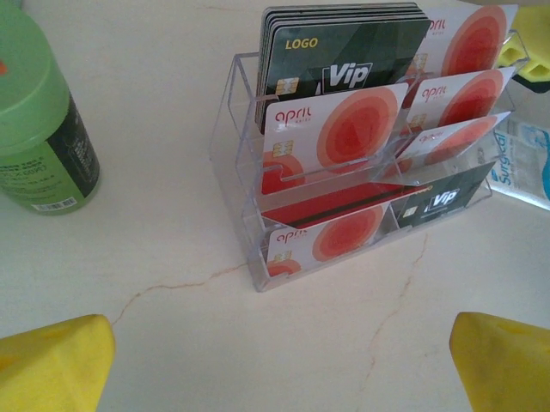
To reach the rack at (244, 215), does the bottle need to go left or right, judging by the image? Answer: Right
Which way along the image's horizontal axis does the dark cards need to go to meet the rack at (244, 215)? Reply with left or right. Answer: Left
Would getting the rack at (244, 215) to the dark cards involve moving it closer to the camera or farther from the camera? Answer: Closer
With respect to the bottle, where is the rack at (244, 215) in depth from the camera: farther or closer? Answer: Farther
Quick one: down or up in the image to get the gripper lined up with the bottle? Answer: Up
